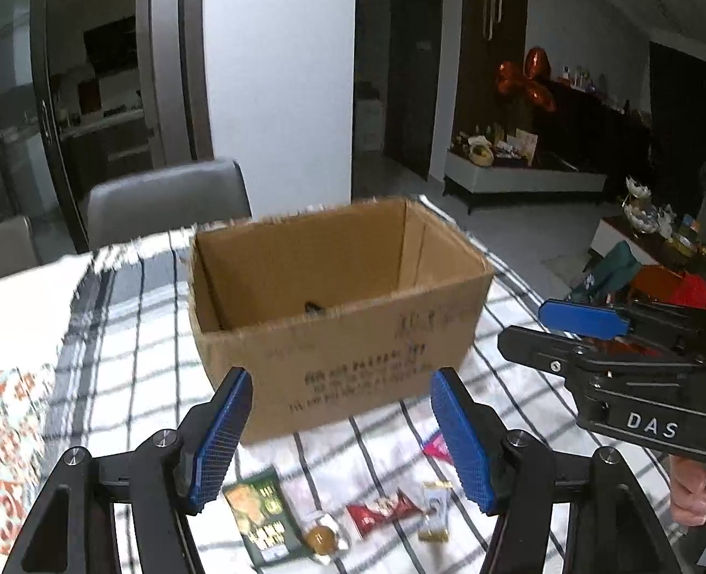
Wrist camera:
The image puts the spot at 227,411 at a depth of 0.09 m.
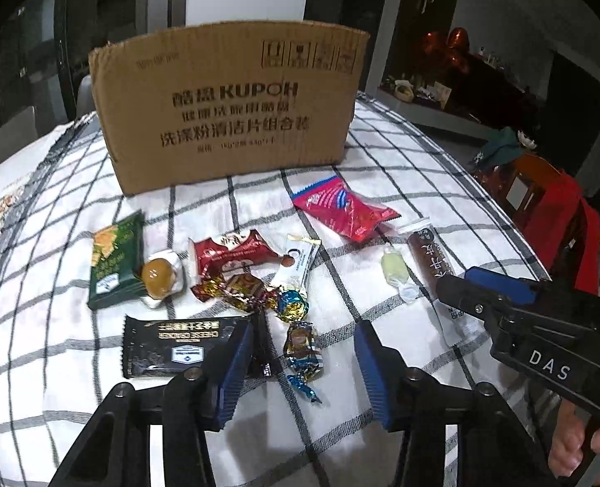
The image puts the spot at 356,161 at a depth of 0.29 m.
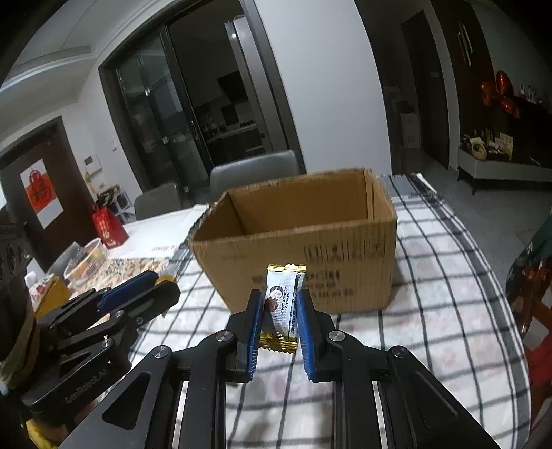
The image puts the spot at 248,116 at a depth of 3.28 m.
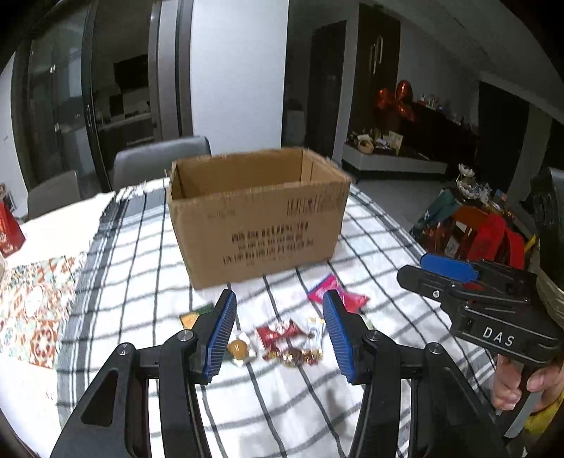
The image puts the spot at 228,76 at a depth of 1.02 m.
